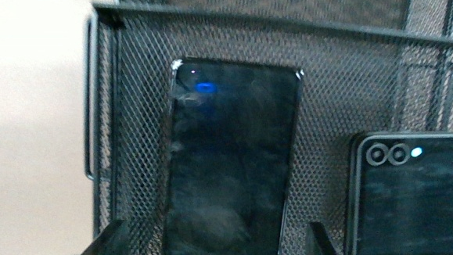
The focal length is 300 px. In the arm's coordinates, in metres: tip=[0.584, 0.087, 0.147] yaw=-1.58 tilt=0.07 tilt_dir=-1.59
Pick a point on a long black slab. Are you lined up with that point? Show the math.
Long black slab: pixel (226, 181)
Spot straight below the gripper: (219, 219)
Error right in the image ~ 0.005 m
Error up in the image ~ 0.023 m
Image right, in the arm's axes = (cos(yaw), sin(yaw)) = (cos(-1.58), sin(-1.58)) = (-0.009, -1.000)
Image up, in the arm's axes = (-sin(yaw), cos(yaw)) = (1.000, -0.009)
Move = error right * image right + error up * image up = 0.005 * (-0.009, -1.000) + 0.023 * (1.000, -0.009) = (0.023, -0.005) m
Goal = tip + move = (0.584, 0.087) + (0.023, -0.005) = (0.607, 0.082) m
Length of the move = sqrt(0.023**2 + (-0.005)**2) = 0.024 m
Lined up (within 0.02 m)? 0.024 >= 0.02, so no
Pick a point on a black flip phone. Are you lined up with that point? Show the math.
Black flip phone: pixel (410, 200)
Spot straight below the gripper: (219, 219)
Error right in the image ~ 0.113 m
Error up in the image ~ 0.008 m
Image right, in the arm's axes = (cos(yaw), sin(yaw)) = (cos(-1.58), sin(-1.58)) = (-0.009, -1.000)
Image up, in the arm's axes = (-sin(yaw), cos(yaw)) = (1.000, -0.009)
Move = error right * image right + error up * image up = 0.113 * (-0.009, -1.000) + 0.008 * (1.000, -0.009) = (0.007, -0.113) m
Goal = tip + move = (0.584, 0.087) + (0.007, -0.113) = (0.591, -0.026) m
Length of the move = sqrt(0.007**2 + (-0.113)**2) = 0.113 m
Lined up (within 0.02 m)? 0.113 >= 0.02, so no
